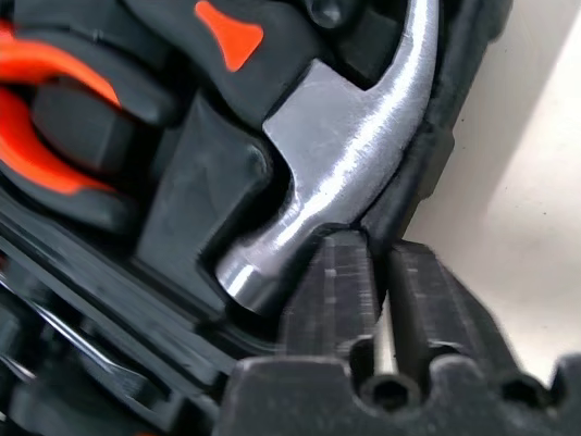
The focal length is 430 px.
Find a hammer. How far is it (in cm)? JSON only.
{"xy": [342, 136], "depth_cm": 10.6}
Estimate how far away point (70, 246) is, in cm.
13.2
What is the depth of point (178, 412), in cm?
12.7
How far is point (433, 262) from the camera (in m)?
0.087
